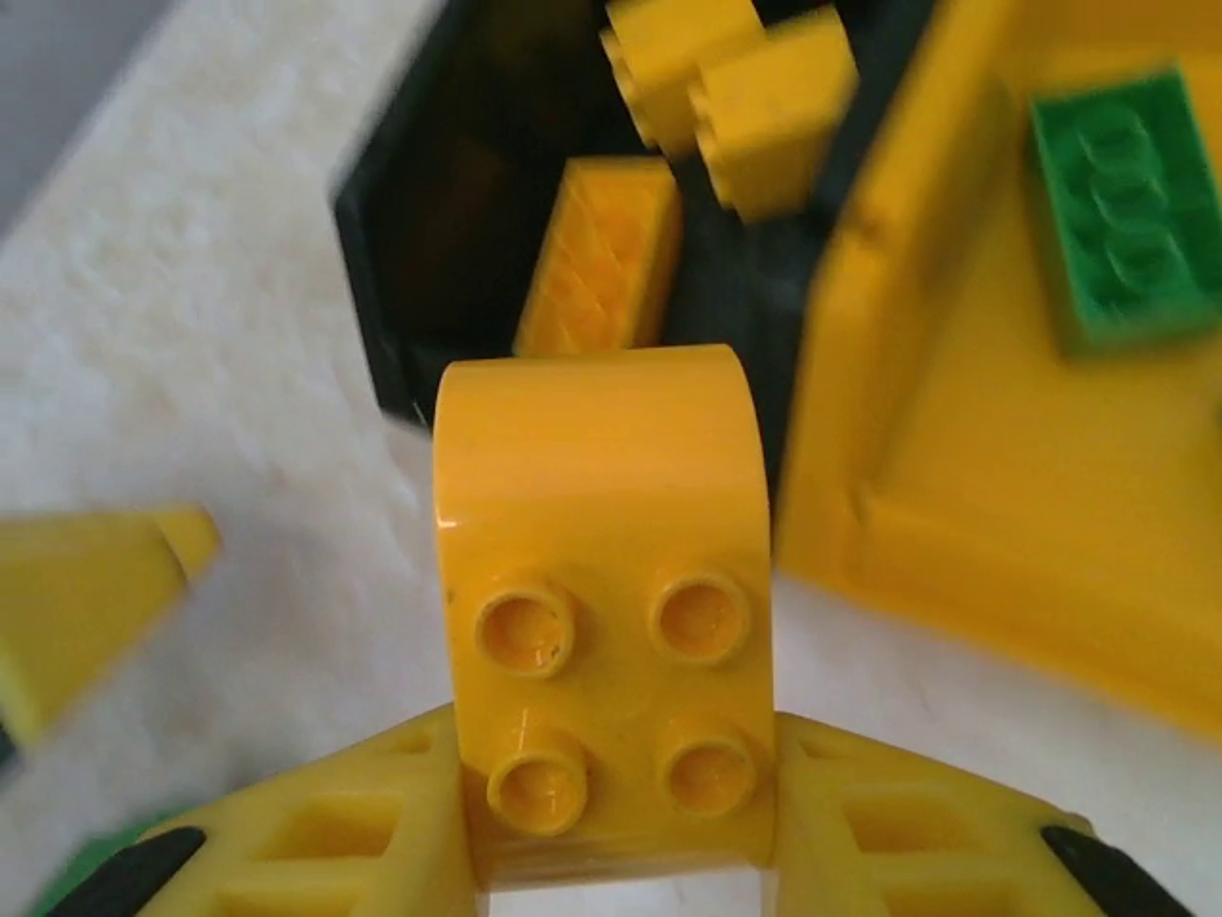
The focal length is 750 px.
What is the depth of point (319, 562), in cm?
24.6
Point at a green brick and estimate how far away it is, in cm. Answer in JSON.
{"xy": [1131, 190], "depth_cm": 16.9}
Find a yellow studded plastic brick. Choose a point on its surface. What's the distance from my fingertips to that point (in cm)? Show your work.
Where the fingertips would meet: pixel (616, 750), depth ~ 9.3 cm
Yellow studded plastic brick: pixel (600, 488), depth ~ 7.6 cm
Forward = object depth - fingertip depth = 7.6 - 9.3 = -1.7 cm
Right of the fingertips ~ -0.2 cm
Down from the fingertips ~ -3.3 cm
Distance = sqrt(forward**2 + right**2 + down**2) = sqrt((-1.7)**2 + (-0.2)**2 + (-3.3)**2) = 3.7 cm
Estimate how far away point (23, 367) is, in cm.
33.4
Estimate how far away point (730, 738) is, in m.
0.077
